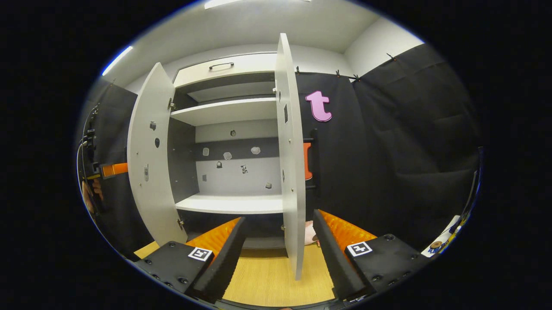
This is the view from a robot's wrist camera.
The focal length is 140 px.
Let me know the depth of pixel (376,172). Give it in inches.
19.5 inches.
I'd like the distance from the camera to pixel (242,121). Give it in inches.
16.5 inches.
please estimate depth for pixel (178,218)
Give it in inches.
9.9 inches.
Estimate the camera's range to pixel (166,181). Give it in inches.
9.6 inches.
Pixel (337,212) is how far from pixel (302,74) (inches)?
28.8 inches.
